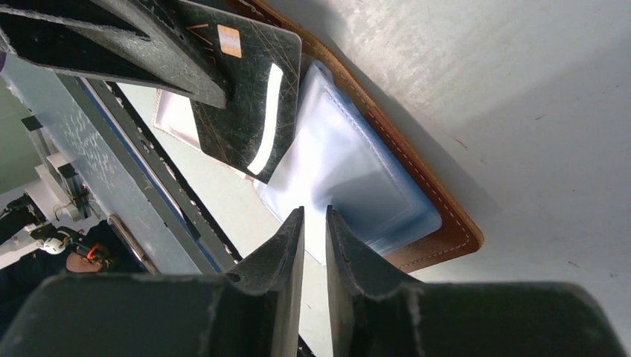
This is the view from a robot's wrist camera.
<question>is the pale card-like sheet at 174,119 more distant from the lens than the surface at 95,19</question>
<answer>Yes</answer>
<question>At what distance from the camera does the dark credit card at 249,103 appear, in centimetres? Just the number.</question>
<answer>13.6</answer>
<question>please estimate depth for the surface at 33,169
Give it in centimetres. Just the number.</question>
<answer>157.7</answer>
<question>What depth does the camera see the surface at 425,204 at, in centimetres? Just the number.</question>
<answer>11.1</answer>
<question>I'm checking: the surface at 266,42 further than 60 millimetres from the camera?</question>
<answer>Yes</answer>
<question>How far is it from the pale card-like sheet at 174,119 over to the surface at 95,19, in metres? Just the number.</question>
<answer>0.059</answer>
